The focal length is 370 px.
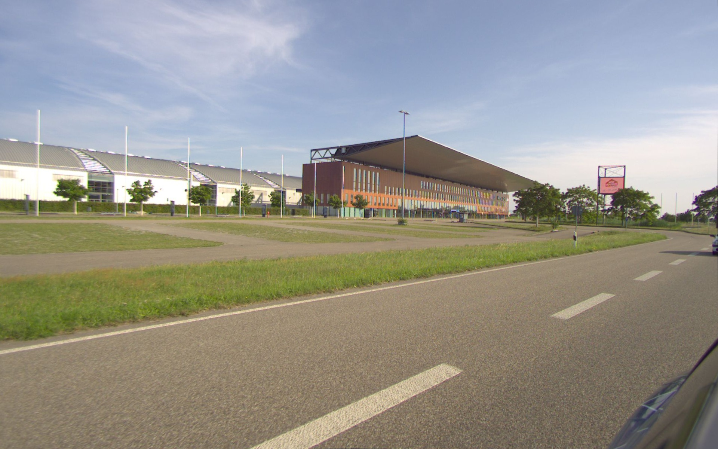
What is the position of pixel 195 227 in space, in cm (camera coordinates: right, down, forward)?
(-1570, 72, 3683)

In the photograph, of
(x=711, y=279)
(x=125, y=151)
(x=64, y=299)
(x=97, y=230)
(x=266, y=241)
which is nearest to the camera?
(x=64, y=299)

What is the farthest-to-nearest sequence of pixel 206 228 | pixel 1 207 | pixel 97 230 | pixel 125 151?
1. pixel 1 207
2. pixel 125 151
3. pixel 206 228
4. pixel 97 230

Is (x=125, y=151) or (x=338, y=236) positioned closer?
(x=338, y=236)

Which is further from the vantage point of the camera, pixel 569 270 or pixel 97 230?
pixel 97 230

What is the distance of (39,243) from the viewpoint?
20283 mm

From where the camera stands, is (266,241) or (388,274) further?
(266,241)

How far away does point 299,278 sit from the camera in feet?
29.1

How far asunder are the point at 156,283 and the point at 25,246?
53.3 feet

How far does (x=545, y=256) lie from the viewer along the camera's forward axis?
15.6 meters

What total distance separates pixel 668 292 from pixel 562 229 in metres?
56.4

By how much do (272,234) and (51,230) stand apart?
636 inches

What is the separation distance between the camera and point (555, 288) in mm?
8302

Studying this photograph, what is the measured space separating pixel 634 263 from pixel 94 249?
23.7 m

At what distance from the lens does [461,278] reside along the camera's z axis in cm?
960

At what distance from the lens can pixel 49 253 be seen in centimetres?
1720

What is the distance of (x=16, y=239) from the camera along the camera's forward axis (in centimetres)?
2132

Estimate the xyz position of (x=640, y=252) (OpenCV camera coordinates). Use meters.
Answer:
(13.98, 1.52, 18.16)

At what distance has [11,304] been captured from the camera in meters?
5.77

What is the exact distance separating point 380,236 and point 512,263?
23.2m

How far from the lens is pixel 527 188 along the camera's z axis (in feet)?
238

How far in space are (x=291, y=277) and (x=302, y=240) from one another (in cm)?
1974

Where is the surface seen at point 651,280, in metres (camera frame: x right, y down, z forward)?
(7.64, 1.49, 9.53)
